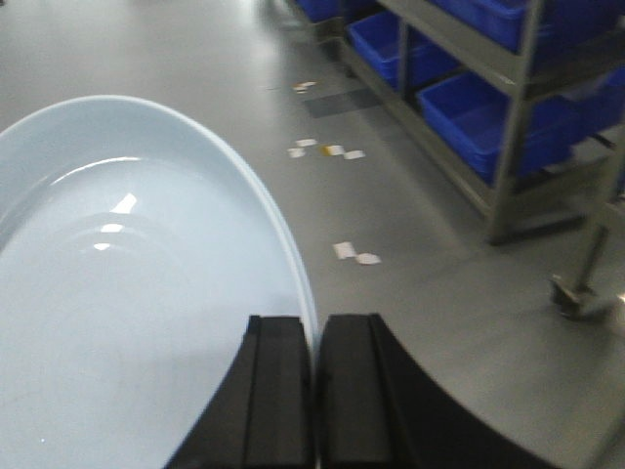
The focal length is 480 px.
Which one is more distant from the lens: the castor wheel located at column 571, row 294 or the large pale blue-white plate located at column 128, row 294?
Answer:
The castor wheel
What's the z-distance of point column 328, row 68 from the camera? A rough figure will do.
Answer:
2.6 m
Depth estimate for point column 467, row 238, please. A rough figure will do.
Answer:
1.5 m
